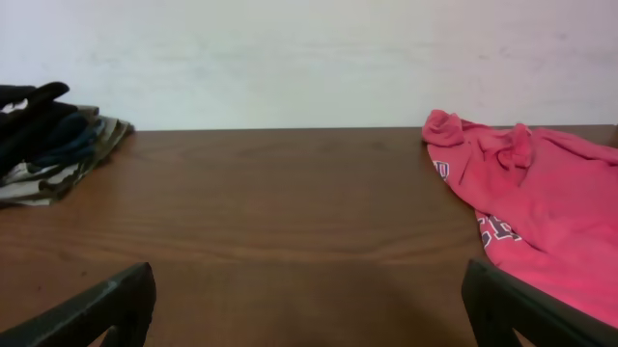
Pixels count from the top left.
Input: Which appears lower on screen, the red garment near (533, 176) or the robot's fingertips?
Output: The robot's fingertips are lower in the photo.
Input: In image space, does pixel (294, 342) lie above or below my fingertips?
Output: Pixel (294, 342) appears below the fingertips in the image.
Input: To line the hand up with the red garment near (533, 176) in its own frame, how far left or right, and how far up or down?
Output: The gripper should go 299 millimetres right and 105 millimetres down.
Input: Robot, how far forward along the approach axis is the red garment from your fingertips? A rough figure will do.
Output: 302 millimetres.
